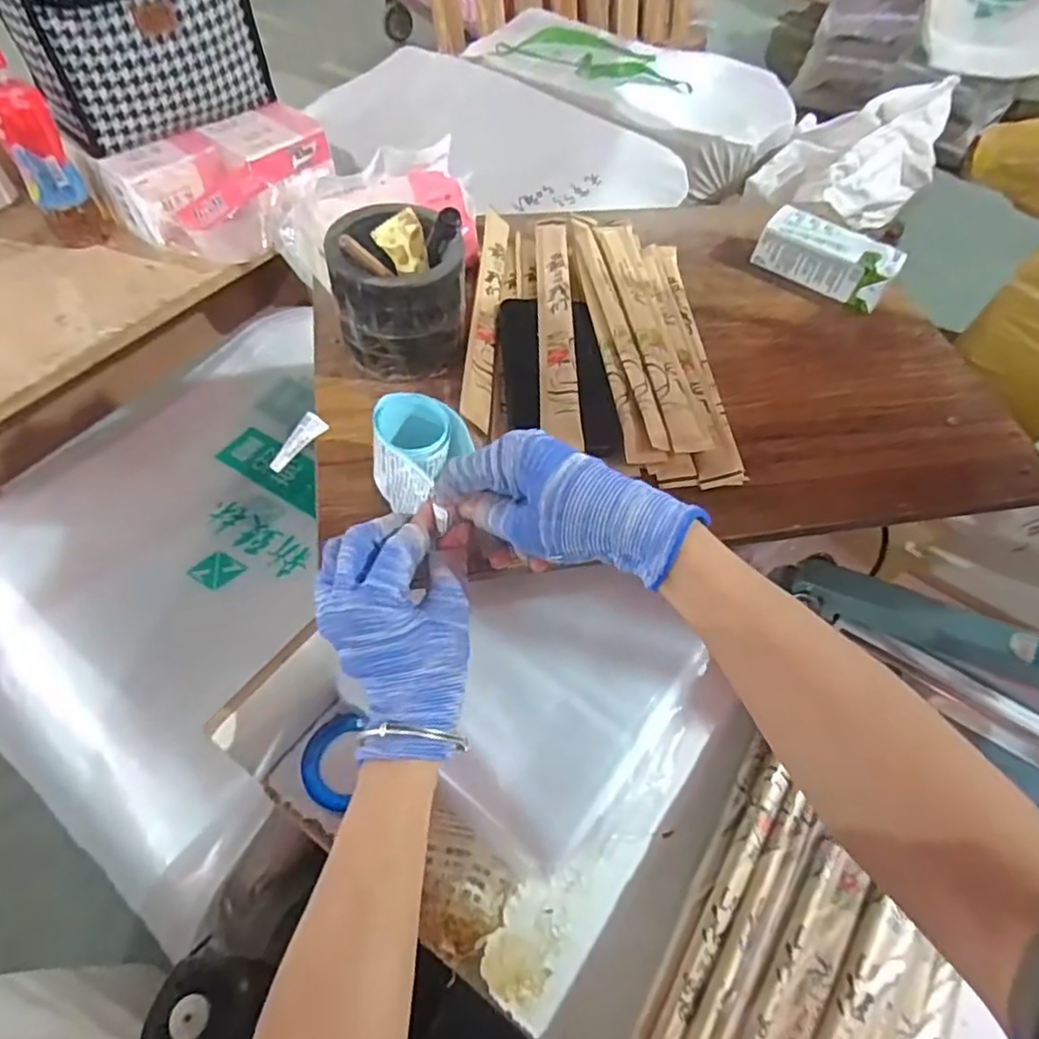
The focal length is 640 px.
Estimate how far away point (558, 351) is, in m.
0.513
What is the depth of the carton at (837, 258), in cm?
59.1
